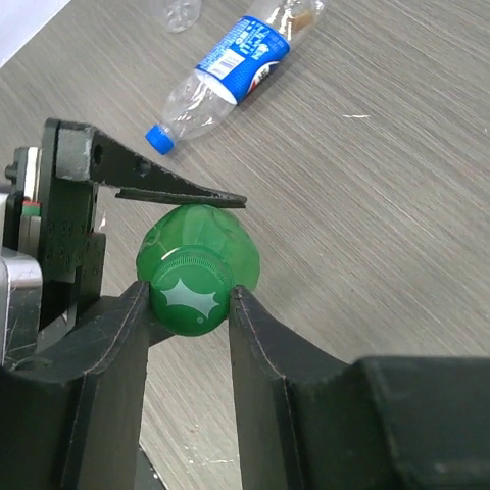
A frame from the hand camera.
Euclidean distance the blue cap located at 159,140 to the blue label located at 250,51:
0.13 meters
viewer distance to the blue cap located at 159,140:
0.42 meters
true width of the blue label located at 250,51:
0.07 meters
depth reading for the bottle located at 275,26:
0.40 meters
